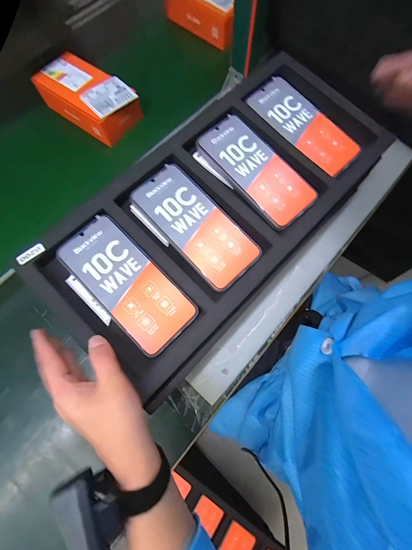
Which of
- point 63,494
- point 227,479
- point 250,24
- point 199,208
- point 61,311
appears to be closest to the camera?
point 63,494

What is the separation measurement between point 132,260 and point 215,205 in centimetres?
12.7

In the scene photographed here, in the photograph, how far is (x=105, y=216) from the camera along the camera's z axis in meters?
0.303

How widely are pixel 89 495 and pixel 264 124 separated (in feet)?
1.523

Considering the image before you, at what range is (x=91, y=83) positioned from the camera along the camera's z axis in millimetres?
465

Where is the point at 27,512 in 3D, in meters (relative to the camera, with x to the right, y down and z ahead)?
(-0.244, 0.324, 0.330)

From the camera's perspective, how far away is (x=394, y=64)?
1.033ft

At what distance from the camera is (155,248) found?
0.291 m

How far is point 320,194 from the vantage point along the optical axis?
32.6cm

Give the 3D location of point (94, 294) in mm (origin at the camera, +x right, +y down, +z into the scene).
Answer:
(-130, 23, 282)

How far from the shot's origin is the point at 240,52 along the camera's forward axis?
18.57 inches

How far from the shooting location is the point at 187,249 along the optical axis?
0.300m

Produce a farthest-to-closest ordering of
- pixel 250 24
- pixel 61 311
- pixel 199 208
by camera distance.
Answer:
pixel 250 24 → pixel 199 208 → pixel 61 311

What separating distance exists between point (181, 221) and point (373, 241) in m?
0.923

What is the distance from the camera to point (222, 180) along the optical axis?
0.342 meters

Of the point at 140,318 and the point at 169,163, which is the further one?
the point at 169,163

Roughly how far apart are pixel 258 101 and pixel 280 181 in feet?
0.452

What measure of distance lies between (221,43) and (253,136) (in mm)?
427

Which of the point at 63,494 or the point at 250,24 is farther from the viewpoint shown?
the point at 250,24

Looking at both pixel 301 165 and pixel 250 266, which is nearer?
pixel 250 266

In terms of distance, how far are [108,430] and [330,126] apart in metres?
0.467

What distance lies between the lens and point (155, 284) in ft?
0.945

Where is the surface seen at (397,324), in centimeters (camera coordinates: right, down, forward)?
(20.1, 5.2, 25.5)
